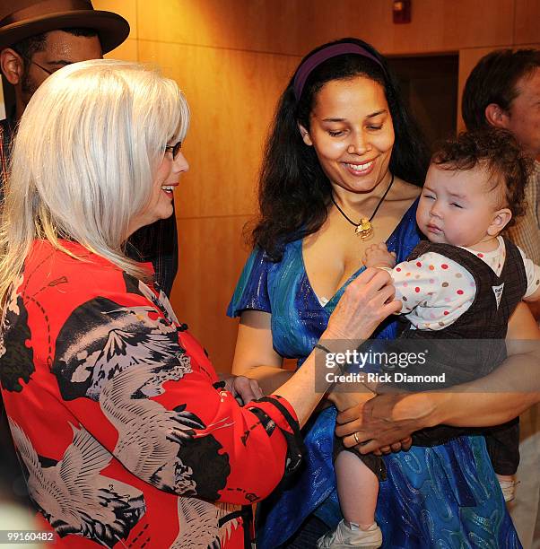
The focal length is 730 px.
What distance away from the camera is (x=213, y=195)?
135 inches

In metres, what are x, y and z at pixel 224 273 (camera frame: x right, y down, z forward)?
(-0.22, -0.01, 3.48)

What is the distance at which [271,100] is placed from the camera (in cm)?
336

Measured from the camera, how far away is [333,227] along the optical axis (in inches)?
60.3

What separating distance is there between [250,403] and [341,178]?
582 millimetres

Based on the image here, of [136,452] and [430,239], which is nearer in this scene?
[136,452]

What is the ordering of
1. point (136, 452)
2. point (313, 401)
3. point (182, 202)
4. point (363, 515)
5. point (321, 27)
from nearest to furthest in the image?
point (136, 452), point (313, 401), point (363, 515), point (321, 27), point (182, 202)

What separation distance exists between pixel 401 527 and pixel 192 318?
2051 mm

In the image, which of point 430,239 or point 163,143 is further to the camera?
point 430,239

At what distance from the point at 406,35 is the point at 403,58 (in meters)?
0.08

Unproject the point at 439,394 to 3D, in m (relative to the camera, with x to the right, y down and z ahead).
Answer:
(0.30, 0.21, 1.30)

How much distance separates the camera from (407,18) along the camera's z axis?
101 inches

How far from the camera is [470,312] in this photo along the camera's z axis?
1.29 meters

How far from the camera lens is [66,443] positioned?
0.96 metres

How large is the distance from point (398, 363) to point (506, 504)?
394 millimetres

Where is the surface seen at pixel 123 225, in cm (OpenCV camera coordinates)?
(-21, -7, 102)

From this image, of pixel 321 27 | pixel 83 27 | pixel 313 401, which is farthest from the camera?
pixel 321 27

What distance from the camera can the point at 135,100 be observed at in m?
0.98

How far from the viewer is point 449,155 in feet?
4.25

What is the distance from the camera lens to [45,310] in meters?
0.92

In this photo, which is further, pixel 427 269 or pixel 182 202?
pixel 182 202

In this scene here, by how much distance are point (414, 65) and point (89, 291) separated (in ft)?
6.54

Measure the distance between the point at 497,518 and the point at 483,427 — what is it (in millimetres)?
171
